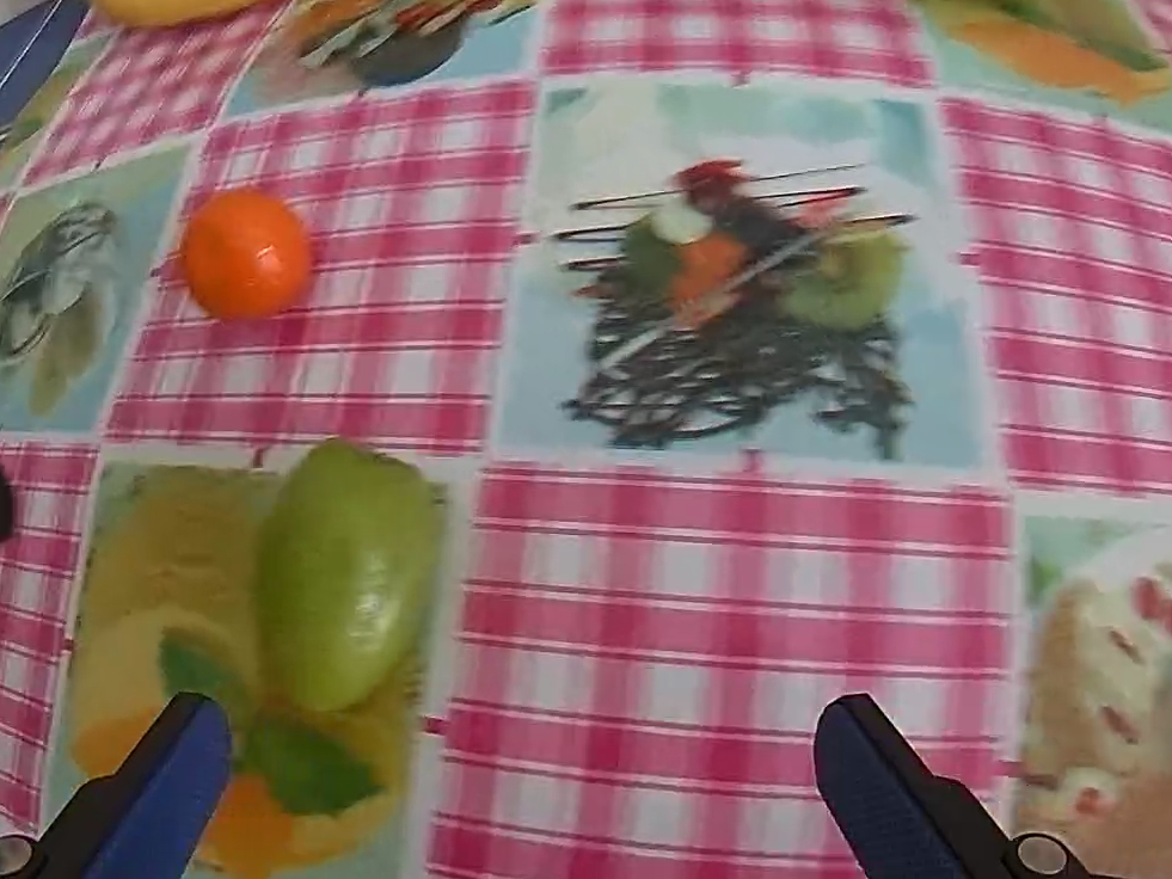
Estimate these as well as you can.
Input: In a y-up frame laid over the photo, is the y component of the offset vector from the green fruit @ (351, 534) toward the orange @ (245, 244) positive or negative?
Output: Positive
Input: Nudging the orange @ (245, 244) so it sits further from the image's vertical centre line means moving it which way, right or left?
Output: Left
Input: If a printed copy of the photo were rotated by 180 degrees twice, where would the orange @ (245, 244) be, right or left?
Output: Left
